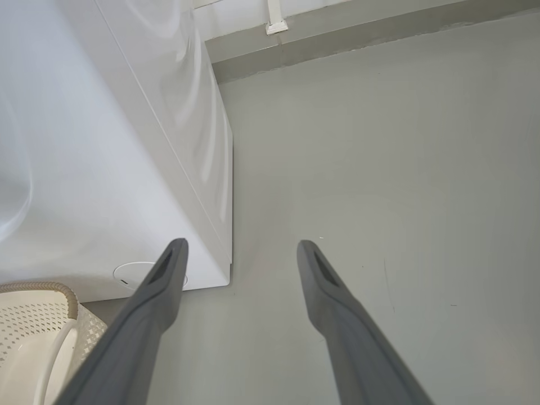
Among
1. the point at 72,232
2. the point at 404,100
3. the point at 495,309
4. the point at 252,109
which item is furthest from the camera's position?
the point at 252,109

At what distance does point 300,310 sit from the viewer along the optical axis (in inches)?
15.75

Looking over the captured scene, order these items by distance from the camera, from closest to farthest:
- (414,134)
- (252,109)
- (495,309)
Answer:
(495,309) < (414,134) < (252,109)

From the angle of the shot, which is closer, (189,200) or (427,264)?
(189,200)

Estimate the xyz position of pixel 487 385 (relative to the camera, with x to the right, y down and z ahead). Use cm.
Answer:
(23.8, 20.0, 31.6)

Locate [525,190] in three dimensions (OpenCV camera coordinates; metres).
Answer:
(0.390, -0.019, 0.453)

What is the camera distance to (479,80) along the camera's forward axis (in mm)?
637

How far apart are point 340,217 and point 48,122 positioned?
16.68 inches

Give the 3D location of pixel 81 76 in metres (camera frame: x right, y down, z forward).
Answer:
(-0.124, -0.083, 0.163)

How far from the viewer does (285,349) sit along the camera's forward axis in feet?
1.222

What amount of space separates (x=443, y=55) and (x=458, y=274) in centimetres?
60.0

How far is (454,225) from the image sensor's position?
43.9 cm

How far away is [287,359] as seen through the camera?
0.364 meters

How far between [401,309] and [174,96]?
15.43 inches

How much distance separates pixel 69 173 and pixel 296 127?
518 millimetres

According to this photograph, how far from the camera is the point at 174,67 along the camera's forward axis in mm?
315

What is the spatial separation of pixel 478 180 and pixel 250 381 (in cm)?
46.8

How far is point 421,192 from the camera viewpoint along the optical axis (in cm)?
48.6

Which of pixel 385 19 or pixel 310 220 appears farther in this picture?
pixel 385 19

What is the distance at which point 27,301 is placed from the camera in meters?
0.375

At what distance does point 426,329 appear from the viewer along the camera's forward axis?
0.360 metres

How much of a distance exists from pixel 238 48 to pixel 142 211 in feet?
2.428

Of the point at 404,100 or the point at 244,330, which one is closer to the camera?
the point at 244,330
